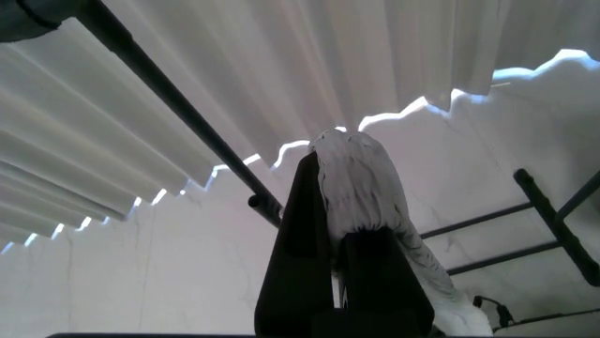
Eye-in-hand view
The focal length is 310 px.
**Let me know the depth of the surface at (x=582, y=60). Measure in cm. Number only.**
123.6

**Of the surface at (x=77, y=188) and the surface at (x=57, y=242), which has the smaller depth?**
surface at (x=77, y=188)

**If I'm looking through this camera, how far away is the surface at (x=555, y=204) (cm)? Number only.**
102.8

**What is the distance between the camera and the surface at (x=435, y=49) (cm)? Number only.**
110.4

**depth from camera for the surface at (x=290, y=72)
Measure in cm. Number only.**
113.9

